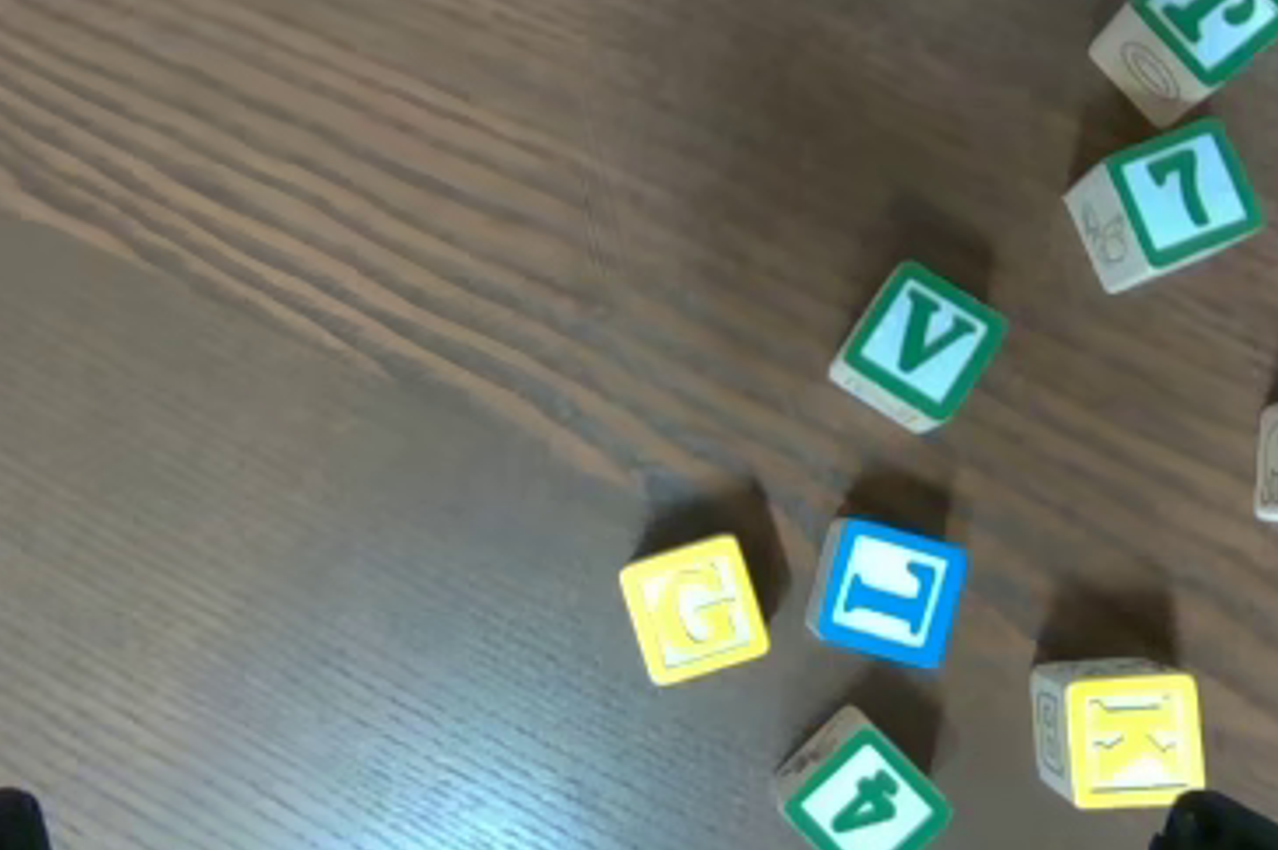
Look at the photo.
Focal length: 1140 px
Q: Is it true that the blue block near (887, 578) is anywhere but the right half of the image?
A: No
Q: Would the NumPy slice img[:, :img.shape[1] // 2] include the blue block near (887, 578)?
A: No
